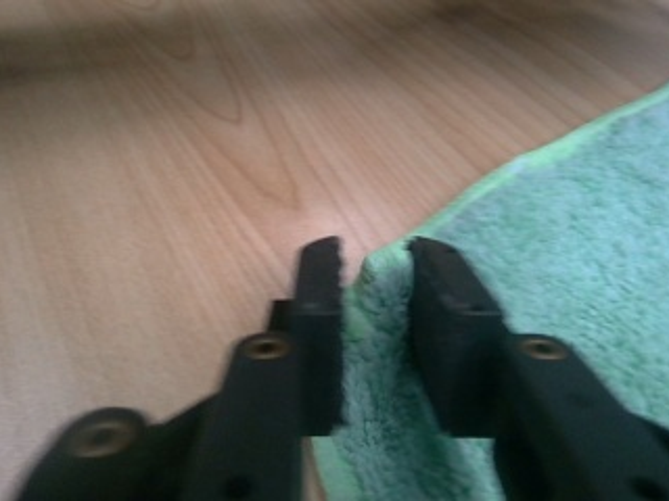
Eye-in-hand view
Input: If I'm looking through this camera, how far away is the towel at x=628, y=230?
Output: 11.0 cm
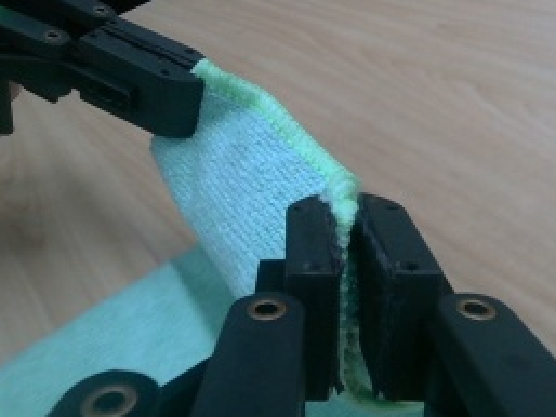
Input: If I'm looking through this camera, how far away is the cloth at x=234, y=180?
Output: 13.7 cm
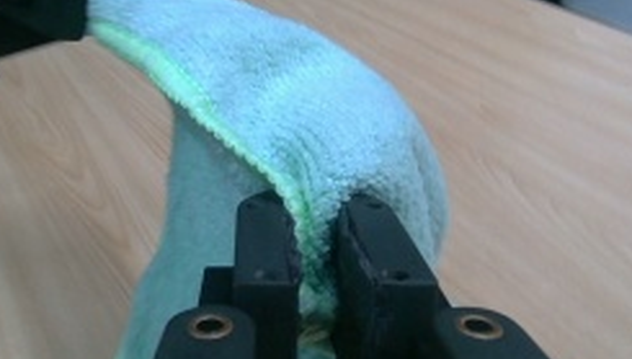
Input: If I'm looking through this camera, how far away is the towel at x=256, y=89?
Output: 11.8 cm
